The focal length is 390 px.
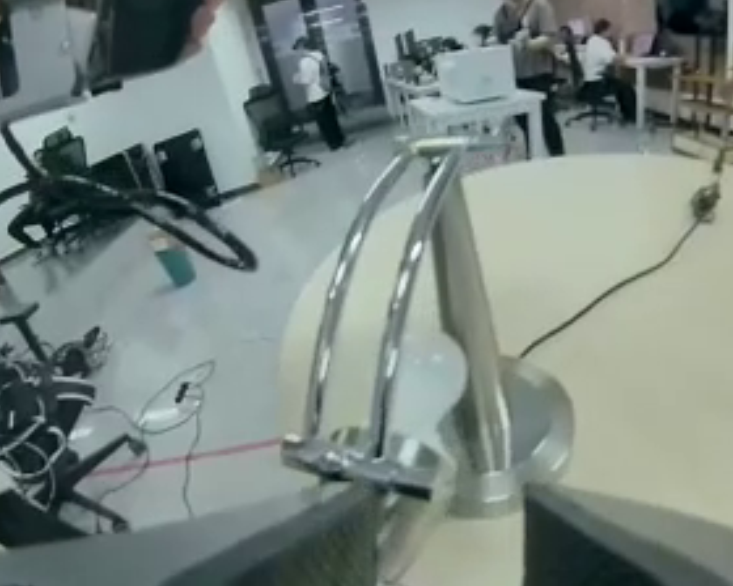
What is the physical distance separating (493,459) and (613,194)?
0.591 m

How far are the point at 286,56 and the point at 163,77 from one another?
1955 mm

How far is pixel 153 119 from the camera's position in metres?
3.965

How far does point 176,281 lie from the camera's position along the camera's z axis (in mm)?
2720

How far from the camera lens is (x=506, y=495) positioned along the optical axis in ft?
0.782

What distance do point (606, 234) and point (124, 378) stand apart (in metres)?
2.244

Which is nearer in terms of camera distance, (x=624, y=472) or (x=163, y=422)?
(x=624, y=472)

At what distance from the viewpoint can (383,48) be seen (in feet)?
16.384

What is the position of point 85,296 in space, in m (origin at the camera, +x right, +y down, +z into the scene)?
(-2.385, 0.035, 3.118)

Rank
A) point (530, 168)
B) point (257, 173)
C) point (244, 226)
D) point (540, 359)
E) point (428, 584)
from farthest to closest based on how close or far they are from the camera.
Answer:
point (257, 173) → point (244, 226) → point (530, 168) → point (540, 359) → point (428, 584)

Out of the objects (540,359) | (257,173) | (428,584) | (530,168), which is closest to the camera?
(428,584)

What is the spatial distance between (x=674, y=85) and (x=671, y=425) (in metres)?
4.349

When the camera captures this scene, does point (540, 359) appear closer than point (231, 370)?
Yes

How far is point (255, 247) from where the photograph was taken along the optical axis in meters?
2.977

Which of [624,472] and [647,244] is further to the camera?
[647,244]

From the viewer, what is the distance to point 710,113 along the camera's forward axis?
7.184ft

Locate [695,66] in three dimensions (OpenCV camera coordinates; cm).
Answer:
(297.5, -218.9, 257.2)

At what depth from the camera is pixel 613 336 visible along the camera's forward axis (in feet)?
1.156

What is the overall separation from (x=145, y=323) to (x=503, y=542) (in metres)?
2.634

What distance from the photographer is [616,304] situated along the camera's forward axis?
0.386 metres

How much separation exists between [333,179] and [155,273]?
1.909 m

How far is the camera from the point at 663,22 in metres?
2.647

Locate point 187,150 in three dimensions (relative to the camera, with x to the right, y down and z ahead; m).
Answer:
(-1.939, -1.486, 4.031)
